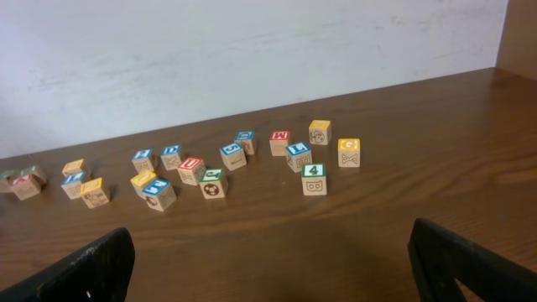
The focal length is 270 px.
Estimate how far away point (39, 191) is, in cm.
47.4
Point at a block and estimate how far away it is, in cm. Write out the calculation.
Pixel: (347, 143)
Opposite edges: (349, 138), (349, 166)
Size in pixels = 166 − 138 = 28 px
Physical size ≈ 4.0 cm
Distance = focal length × physical size / size in pixels = 270 × 4.0 / 28 = 38.6 cm
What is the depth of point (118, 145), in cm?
58.8
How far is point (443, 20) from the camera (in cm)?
55.0
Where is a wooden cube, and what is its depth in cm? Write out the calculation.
Pixel: (321, 126)
Opposite edges: (320, 120), (320, 144)
Size in pixels = 144 − 120 = 24 px
Physical size ≈ 4.0 cm
Distance = focal length × physical size / size in pixels = 270 × 4.0 / 24 = 45.0 cm
